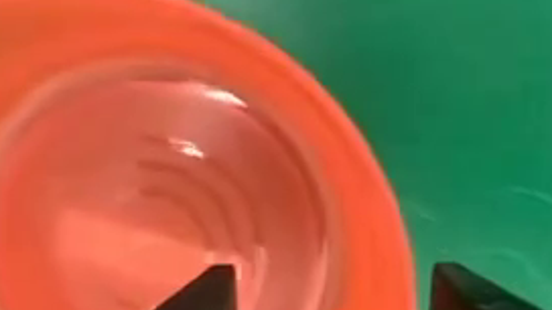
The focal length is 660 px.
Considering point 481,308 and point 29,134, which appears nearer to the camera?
point 481,308

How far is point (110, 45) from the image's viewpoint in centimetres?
14.0

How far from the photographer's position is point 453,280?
0.097 m

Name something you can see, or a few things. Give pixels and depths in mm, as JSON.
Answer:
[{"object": "red bowl", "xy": [80, 231], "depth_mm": 154}]

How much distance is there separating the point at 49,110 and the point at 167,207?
0.110ft

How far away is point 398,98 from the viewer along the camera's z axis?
0.508 feet

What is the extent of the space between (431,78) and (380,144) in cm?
1.9

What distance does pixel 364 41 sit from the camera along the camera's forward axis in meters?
0.155

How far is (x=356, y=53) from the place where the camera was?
15.5cm

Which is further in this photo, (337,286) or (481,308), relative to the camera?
(337,286)

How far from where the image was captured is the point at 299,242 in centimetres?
14.9

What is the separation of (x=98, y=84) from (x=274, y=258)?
55 mm

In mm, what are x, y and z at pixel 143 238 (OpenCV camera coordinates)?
(-31, 19, 154)

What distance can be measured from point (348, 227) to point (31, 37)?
0.251 feet

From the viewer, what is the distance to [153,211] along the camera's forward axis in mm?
152

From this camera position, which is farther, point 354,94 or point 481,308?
point 354,94

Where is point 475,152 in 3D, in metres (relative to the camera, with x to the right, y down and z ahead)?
(0.047, 0.000, 0.154)

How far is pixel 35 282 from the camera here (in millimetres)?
156
